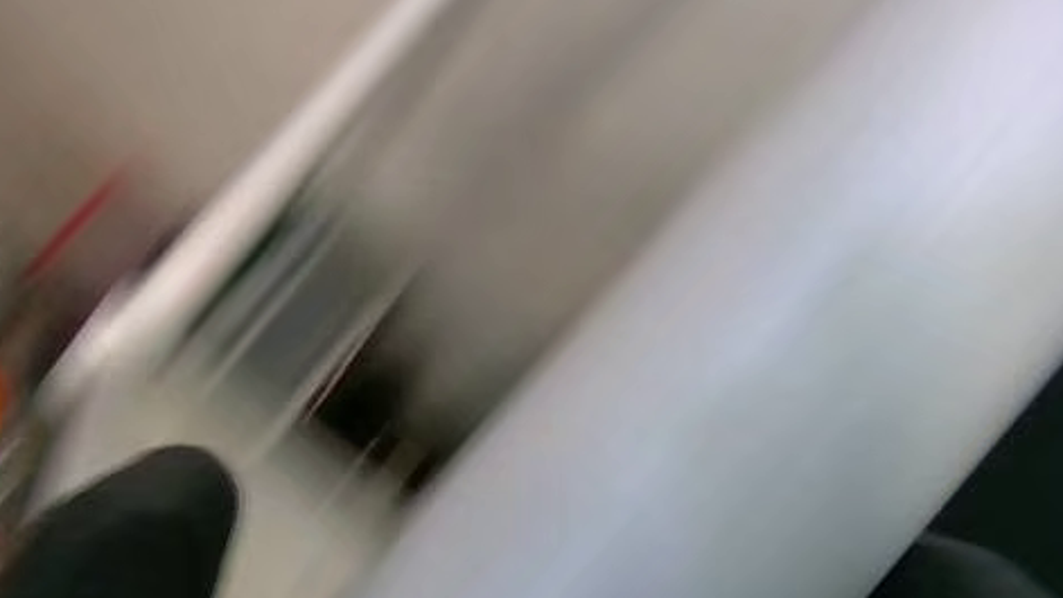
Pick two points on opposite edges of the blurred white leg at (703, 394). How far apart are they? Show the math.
Actual span ≈ 3.3 cm
Opposite edges: (596, 305), (897, 557)
Apparent span = √((897 − 596)² + (557 − 305)²) = 393 px
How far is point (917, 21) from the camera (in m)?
0.077
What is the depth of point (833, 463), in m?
0.071
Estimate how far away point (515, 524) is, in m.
0.074
